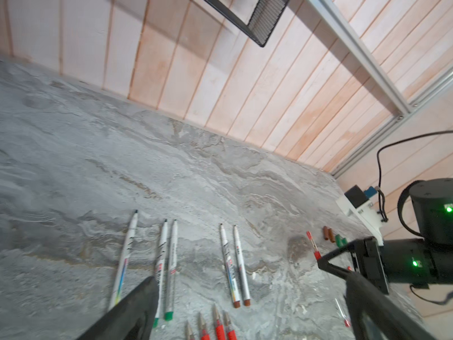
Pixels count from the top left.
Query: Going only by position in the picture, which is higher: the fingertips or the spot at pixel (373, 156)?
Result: the spot at pixel (373, 156)
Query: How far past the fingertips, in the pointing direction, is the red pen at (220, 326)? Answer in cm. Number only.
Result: 8
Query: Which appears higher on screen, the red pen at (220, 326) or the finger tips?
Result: the finger tips
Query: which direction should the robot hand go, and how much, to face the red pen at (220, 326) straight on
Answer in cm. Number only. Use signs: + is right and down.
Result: (-4, +20)
